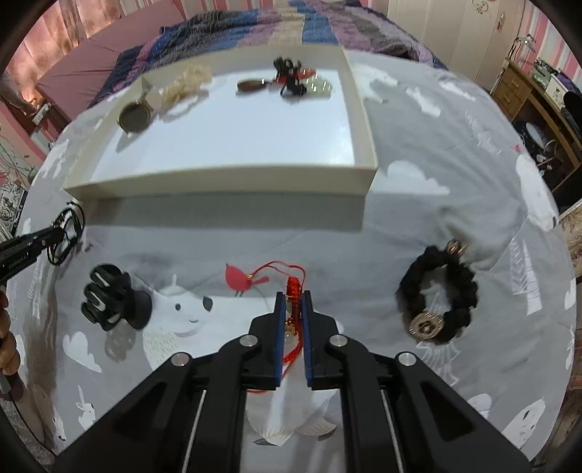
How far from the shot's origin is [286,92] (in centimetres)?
21.8

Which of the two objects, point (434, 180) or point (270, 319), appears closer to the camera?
point (270, 319)

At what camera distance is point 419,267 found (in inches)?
5.19

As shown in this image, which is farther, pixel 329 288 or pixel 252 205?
pixel 252 205

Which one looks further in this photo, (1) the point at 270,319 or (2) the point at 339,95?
(2) the point at 339,95

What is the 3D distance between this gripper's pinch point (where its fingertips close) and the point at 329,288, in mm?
27

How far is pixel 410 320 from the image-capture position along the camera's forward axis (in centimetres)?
13.0

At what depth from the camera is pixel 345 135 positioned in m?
0.190

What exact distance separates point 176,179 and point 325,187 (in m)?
0.113

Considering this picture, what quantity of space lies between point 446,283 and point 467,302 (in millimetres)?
24

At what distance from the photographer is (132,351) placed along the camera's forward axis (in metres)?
0.127

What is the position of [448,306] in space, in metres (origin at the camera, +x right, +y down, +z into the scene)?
(0.115, 0.050, 0.130)

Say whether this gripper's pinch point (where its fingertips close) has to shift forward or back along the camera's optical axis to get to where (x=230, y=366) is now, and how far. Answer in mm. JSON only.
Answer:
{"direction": "back", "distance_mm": 72}

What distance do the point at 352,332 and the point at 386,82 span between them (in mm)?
298

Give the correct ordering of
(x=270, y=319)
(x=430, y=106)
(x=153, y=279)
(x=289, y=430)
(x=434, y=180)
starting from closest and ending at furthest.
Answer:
(x=270, y=319), (x=289, y=430), (x=153, y=279), (x=434, y=180), (x=430, y=106)

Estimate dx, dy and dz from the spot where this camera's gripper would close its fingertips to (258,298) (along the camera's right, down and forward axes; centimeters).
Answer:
(-2.3, 0.2, 1.2)

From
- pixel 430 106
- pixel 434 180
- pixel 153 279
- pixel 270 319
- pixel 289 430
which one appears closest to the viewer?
pixel 270 319

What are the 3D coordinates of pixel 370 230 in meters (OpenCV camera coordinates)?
(0.056, -0.006, 0.155)

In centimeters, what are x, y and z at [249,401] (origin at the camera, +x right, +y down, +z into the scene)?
(-2.8, 10.6, 11.6)

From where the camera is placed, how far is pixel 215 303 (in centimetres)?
14.1

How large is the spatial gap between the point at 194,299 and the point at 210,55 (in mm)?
331

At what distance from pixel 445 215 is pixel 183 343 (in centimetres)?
22.6

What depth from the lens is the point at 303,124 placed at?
0.646ft

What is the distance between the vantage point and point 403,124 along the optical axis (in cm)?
19.4

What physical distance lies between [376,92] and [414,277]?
0.726 feet

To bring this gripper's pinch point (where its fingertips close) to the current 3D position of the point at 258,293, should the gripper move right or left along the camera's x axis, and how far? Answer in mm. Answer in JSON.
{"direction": "left", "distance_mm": 23}

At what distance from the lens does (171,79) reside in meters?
0.254
